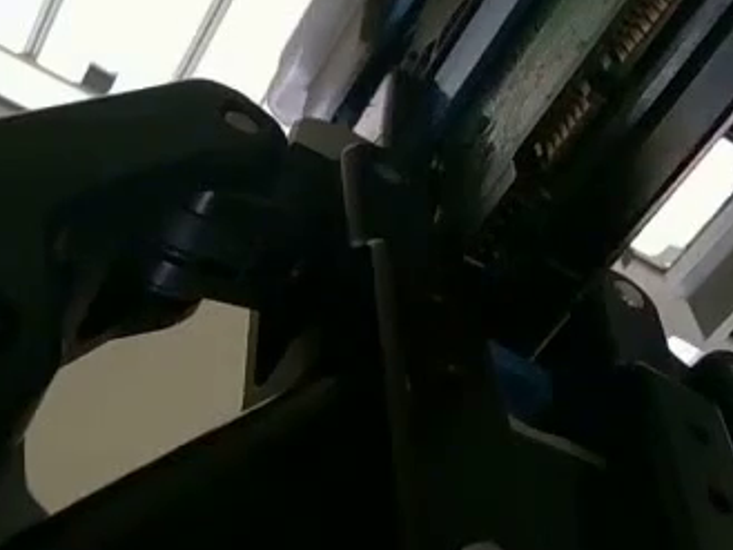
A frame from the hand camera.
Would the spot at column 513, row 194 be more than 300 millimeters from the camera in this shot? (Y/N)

N

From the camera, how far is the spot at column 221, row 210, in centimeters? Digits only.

10.6

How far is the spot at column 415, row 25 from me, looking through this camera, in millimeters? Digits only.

199

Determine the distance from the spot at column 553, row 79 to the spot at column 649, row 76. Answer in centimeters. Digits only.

1.8

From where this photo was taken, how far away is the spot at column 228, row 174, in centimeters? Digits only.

10.4

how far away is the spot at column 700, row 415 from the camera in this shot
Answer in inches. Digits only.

3.8

